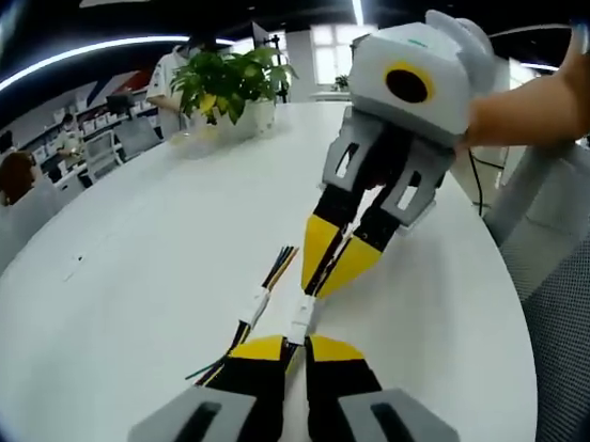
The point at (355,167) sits 0.139 m from the camera.
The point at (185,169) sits 0.514 m from the camera.
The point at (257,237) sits 0.252 m from the camera.
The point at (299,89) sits 4.139 m from the camera.
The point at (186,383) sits 0.117 m from the camera.
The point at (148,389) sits 0.107 m from the camera.
